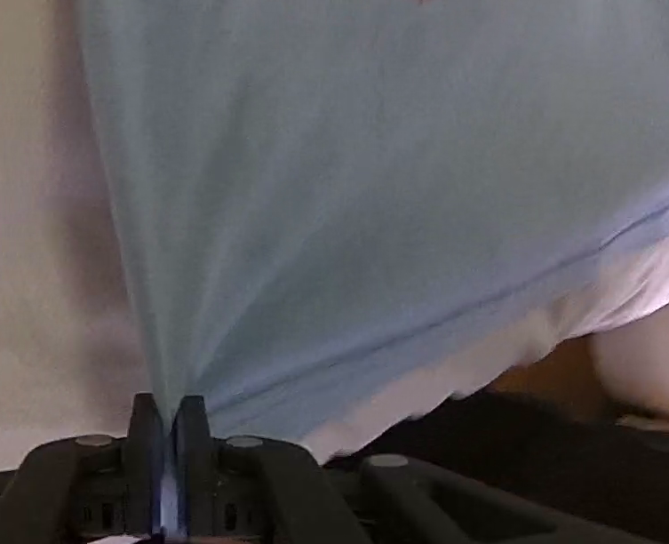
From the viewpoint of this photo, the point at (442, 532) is 0.077 m away.
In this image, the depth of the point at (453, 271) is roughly 0.231 m.
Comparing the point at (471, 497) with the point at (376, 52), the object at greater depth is the point at (376, 52).
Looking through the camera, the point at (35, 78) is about 0.171 m away.
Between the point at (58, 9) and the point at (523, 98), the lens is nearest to the point at (58, 9).
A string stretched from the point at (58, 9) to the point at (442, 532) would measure 0.171 m.
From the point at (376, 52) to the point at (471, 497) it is 0.169 m.
